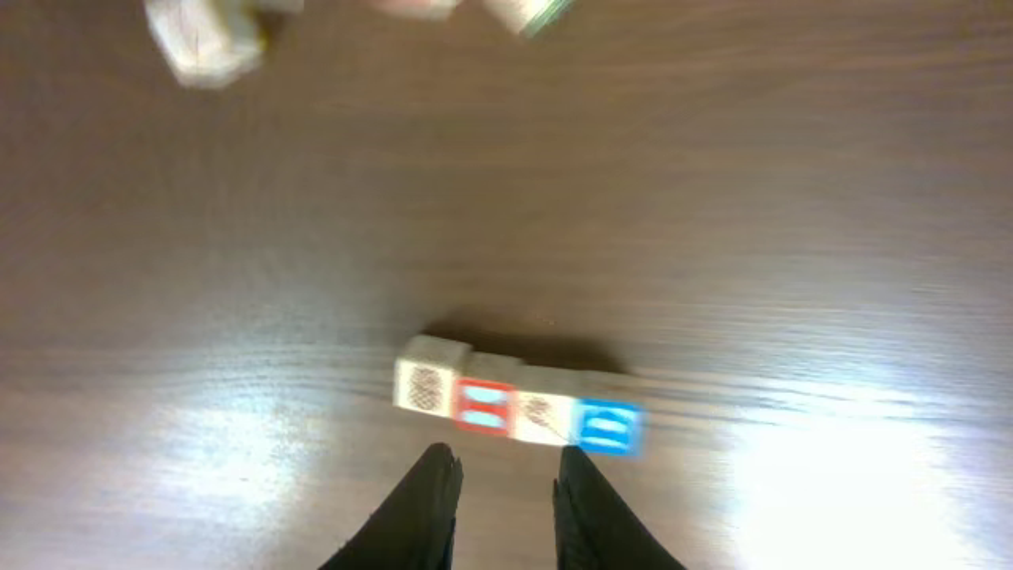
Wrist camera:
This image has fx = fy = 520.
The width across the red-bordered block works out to 3 centimeters.
